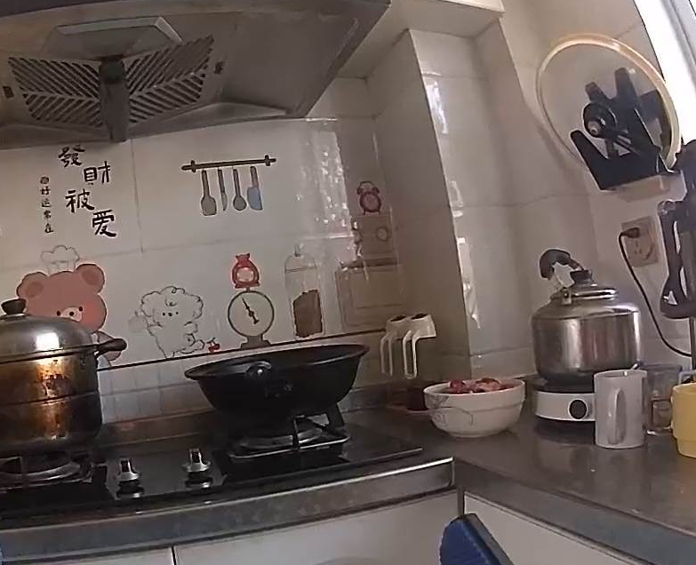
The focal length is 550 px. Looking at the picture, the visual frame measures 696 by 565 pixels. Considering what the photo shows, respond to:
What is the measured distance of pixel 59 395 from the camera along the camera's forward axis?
0.72m

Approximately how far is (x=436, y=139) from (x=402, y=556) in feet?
2.63

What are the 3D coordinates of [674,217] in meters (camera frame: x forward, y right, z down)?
(0.727, 0.503, -0.117)

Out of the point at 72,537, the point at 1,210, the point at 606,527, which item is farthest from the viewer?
the point at 1,210

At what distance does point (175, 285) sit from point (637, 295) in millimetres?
960

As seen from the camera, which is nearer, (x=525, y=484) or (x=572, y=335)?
(x=525, y=484)

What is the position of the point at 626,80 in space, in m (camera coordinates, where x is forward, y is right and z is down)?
(0.887, 0.537, -0.390)

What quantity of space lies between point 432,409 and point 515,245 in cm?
46.8

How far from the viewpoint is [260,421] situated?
2.848 feet

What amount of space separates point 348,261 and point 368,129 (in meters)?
0.35

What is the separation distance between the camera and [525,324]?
3.730 ft

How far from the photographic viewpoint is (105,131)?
109.5cm

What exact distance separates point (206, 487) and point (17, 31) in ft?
2.43

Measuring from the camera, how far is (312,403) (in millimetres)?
861

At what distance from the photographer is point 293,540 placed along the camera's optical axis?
0.65 meters

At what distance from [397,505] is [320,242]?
2.304 feet

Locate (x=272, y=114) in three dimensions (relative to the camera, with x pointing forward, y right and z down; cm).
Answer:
(125.1, -16.3, -40.1)

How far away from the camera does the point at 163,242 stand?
1.15 m

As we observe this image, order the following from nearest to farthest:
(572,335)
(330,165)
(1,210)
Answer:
(572,335), (1,210), (330,165)

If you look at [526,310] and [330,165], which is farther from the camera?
[330,165]

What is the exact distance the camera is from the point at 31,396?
2.268 ft

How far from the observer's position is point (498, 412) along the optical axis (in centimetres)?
80.8

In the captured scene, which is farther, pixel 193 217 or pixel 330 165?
pixel 330 165
